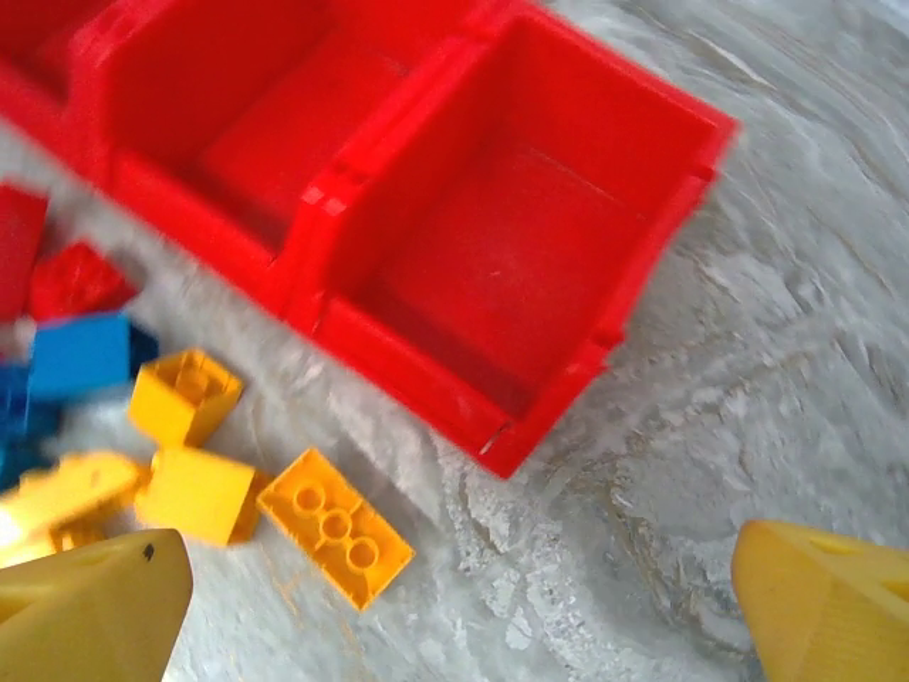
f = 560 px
**Could a parallel gripper set to 4 inches close around the yellow brick seen at x=185, y=394? (yes/no)**
Yes.

**Quick check: the orange-yellow lego seen at x=314, y=505 wider than 3 inches? (yes/no)**
No.

**What is the longest measurement of the orange-yellow lego seen at x=314, y=505?**
Roughly 2.5 inches at its longest.

**Estimate the camera's range to the yellow brick seen at x=185, y=394.**
Roughly 9.5 inches from the viewpoint.

**Find the real distance, not the image one, between the red tray seen at x=446, y=185 and the yellow brick seen at x=185, y=394.**
Straight line: 6.6 inches.

**Could you work out the distance between the blue lego seen at x=83, y=355 and the orange-yellow lego seen at x=314, y=505?**
They're about 4.7 inches apart.

